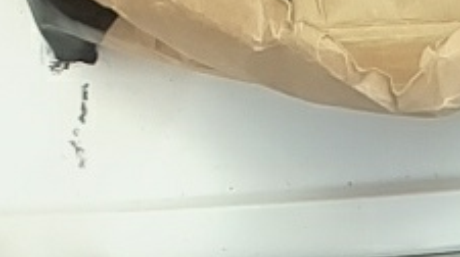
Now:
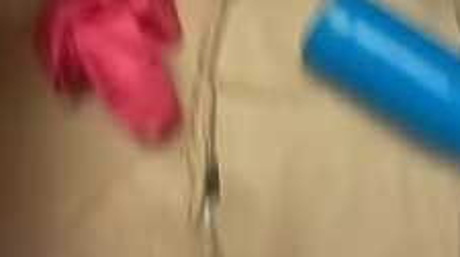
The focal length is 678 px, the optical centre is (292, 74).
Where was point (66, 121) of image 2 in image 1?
out of view
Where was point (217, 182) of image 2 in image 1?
out of view
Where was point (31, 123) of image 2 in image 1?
out of view
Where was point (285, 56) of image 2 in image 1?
out of view
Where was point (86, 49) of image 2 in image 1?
out of view
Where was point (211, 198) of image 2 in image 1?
out of view
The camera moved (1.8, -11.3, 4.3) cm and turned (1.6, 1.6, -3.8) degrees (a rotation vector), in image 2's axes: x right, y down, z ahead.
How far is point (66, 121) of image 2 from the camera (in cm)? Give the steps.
In image 1: out of view, so can't triangulate
Depth: about 27.3 cm
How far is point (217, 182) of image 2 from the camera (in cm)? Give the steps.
In image 1: out of view, so can't triangulate
Depth: about 26.8 cm
